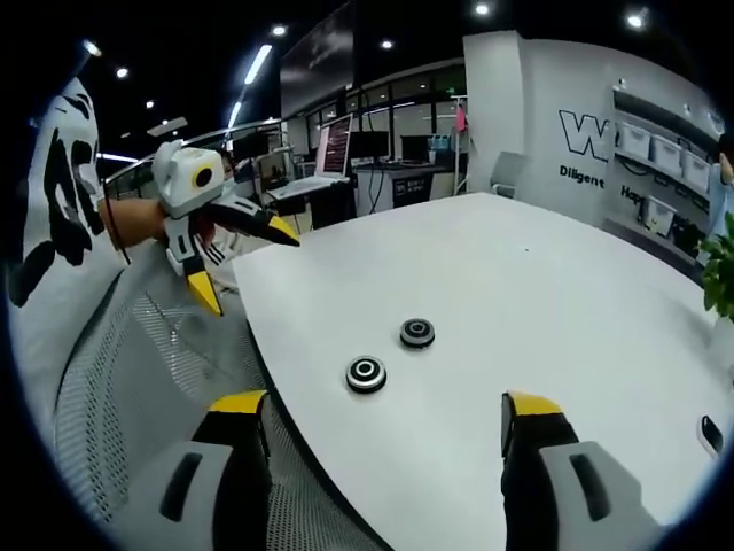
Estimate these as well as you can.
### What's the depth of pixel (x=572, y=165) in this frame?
About 61.8in

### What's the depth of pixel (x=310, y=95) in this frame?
About 25.8in

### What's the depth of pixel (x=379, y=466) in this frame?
About 6.6in

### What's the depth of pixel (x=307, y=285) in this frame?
About 16.8in

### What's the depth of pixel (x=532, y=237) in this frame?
About 23.4in

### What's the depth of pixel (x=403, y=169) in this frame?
About 82.3in

